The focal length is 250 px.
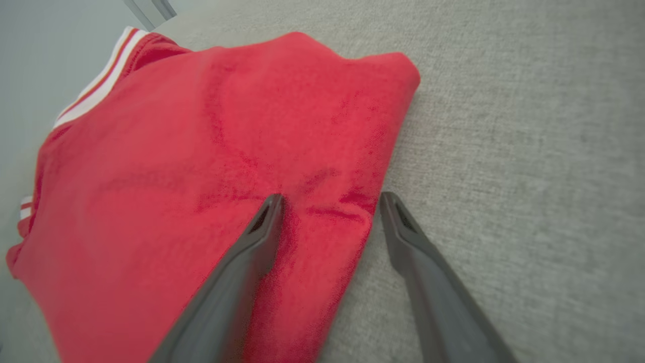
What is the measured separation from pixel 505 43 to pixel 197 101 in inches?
5.88

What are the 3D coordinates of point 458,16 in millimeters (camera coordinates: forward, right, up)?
(136, 77, 92)

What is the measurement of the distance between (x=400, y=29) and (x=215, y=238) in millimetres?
150

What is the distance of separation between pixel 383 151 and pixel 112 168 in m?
0.135

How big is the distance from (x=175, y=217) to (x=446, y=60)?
0.145m

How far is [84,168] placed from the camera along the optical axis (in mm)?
137

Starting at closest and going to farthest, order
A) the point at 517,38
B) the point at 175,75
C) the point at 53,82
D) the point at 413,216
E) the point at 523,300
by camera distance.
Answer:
the point at 523,300
the point at 413,216
the point at 517,38
the point at 175,75
the point at 53,82

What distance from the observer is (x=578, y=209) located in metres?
0.071

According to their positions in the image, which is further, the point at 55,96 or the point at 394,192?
the point at 55,96

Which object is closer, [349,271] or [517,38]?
[349,271]

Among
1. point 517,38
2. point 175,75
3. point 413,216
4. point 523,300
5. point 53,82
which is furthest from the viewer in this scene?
point 53,82

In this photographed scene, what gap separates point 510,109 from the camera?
95 mm

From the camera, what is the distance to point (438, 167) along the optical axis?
9.2 centimetres

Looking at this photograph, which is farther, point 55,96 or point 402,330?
point 55,96

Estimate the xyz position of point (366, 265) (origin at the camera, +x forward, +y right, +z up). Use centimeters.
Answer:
(8.4, 1.5, -2.9)

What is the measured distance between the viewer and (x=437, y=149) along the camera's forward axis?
0.095 m

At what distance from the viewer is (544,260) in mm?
68

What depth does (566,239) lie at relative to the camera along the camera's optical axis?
0.225 ft

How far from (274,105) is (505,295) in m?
0.104

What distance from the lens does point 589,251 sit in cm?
6.5

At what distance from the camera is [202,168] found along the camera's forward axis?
0.110 metres

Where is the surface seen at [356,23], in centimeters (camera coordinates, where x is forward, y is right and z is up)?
(16.4, 2.3, 10.6)

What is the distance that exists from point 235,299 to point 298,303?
23 mm
